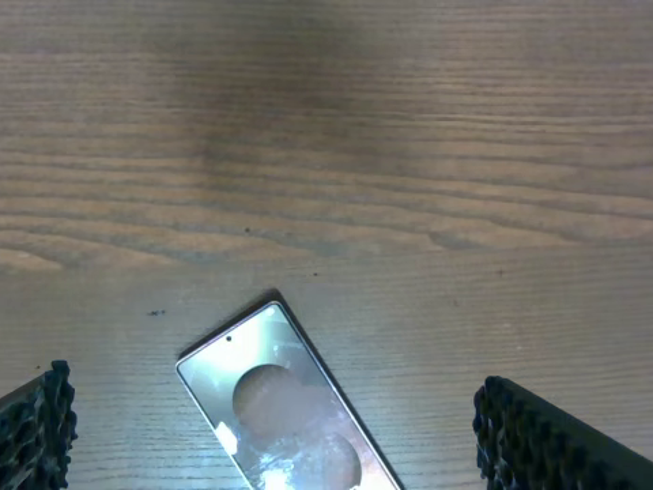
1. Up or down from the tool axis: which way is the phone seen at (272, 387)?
Down.
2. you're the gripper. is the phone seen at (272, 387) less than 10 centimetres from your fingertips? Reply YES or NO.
NO.
